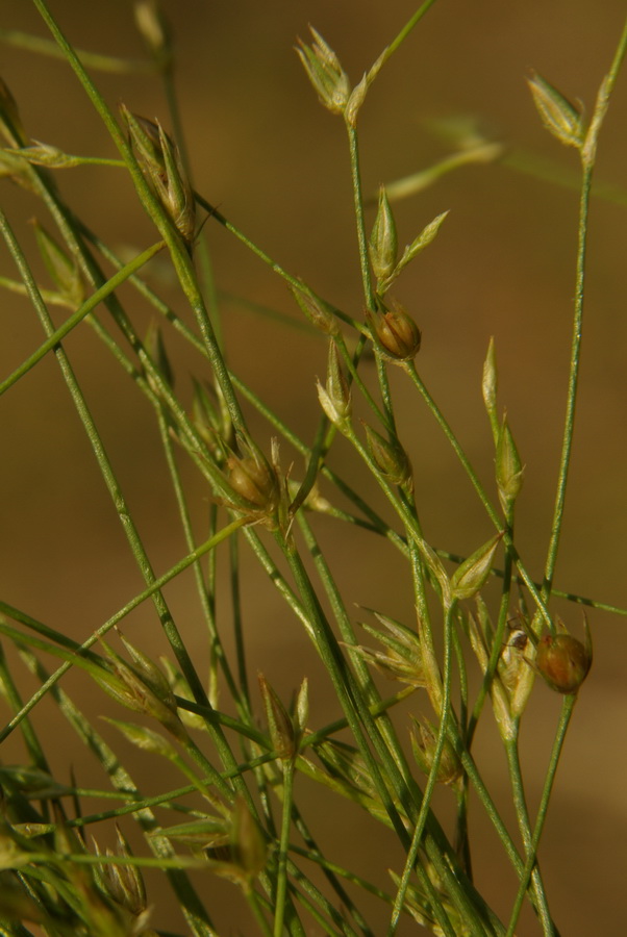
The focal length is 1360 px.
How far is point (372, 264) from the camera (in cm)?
8.9
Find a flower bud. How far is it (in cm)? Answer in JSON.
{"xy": [162, 171], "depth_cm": 8.3}
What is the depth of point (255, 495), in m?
0.080
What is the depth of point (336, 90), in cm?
9.2
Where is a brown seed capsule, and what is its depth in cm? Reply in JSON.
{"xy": [396, 333], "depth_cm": 8.7}
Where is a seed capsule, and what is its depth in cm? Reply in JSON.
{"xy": [562, 662], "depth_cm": 8.0}
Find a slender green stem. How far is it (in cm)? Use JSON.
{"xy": [580, 299], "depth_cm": 8.7}
